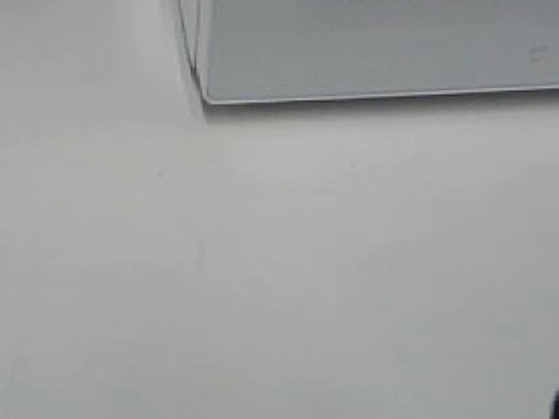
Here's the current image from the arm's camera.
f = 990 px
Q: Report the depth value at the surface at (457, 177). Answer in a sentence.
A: In this image, the depth of the surface at (457, 177) is roughly 0.538 m.
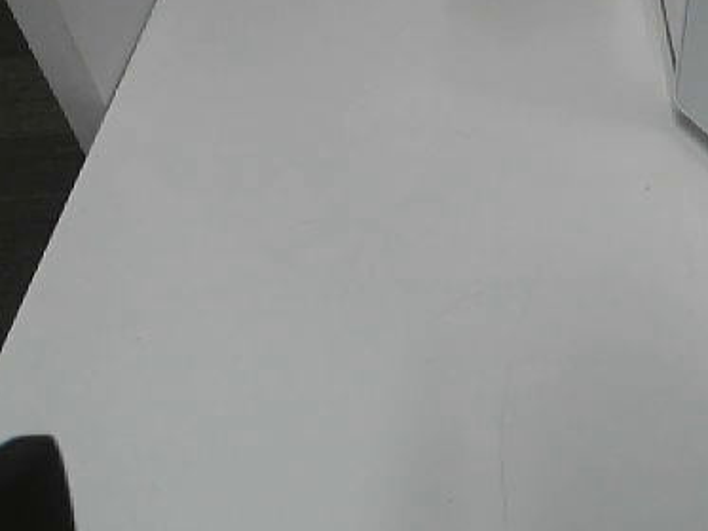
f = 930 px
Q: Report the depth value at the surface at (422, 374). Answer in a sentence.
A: In this image, the depth of the surface at (422, 374) is roughly 0.437 m.
